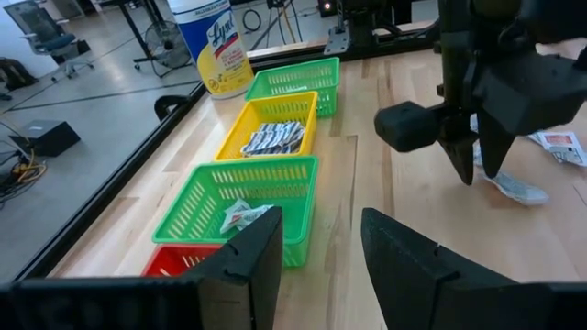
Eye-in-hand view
Query: Does the yellow bin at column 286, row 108 sit on the left-hand side of the gripper in this picture?
Result: yep
Query: If the gripper moves 80 cm in the direction it points, is it still short of the yellow bin, or not?
Result: nope
